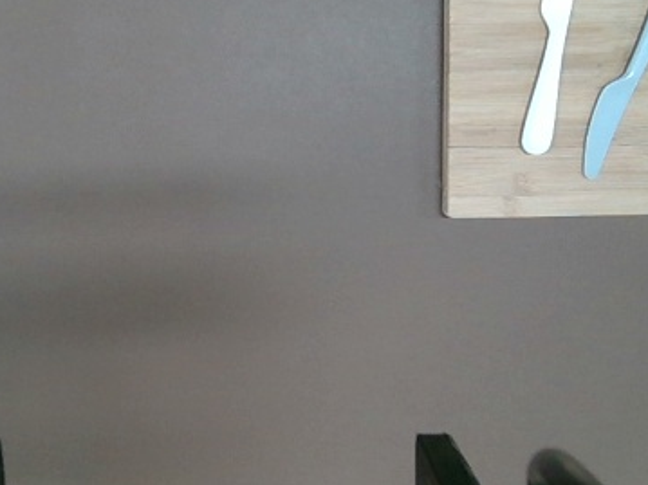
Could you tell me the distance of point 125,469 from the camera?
1.918ft

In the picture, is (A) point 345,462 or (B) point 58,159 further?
(A) point 345,462

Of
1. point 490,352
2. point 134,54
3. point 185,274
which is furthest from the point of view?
point 490,352

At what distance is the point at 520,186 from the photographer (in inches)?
21.85

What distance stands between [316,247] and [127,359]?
18.0 centimetres

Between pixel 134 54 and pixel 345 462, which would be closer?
pixel 134 54

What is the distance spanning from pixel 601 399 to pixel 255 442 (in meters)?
0.289

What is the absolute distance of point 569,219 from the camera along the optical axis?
577 millimetres

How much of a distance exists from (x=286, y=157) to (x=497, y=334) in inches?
8.86

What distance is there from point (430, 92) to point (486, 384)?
24.4 centimetres

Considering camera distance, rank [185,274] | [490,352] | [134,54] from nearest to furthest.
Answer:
[134,54], [185,274], [490,352]

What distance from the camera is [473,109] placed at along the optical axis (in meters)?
0.540

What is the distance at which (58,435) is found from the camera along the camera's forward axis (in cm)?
57.3

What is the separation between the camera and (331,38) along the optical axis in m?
0.532

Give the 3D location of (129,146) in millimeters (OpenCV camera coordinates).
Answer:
(-153, -75, 533)

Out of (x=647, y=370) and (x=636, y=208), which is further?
(x=647, y=370)

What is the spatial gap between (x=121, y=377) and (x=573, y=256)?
0.379m

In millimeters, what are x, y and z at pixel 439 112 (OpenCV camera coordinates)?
(89, -102, 551)

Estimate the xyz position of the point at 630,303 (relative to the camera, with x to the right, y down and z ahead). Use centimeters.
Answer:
(24.7, 4.8, 59.6)

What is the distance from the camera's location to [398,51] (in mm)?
539

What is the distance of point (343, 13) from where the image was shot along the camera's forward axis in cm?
52.9

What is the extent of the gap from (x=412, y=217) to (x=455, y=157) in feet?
0.191

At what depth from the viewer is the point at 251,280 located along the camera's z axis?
1.849 ft
